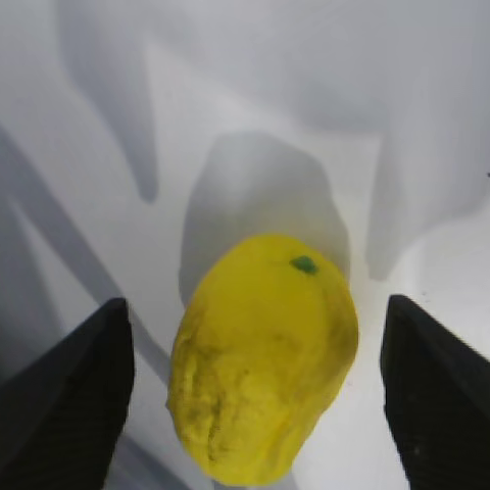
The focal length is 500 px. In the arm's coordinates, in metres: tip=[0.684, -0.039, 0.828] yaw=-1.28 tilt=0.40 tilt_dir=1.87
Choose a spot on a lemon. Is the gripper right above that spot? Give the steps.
Lemon: pixel (262, 358)
Where the gripper would land: (253, 331)
Offset right in the image ≈ 0.004 m
Offset up in the image ≈ -0.004 m
Image right, in the arm's axes = (cos(yaw), sin(yaw)) = (cos(-1.28), sin(-1.28)) = (0.287, -0.958)
Image up, in the arm's axes = (-sin(yaw), cos(yaw)) = (0.958, 0.287)
Move = offset right × image right + offset up × image up = 0.004 × (0.287, -0.958) + (-0.004) × (0.958, 0.287) = (-0.003, -0.005) m
Goal = tip + move = (0.684, -0.039) + (-0.003, -0.005) = (0.681, -0.044) m
Length of the move = √((-0.003)² + (-0.005)²) = 0.006 m
Lined up (within 0.02 m)? 0.006 < 0.02, so yes
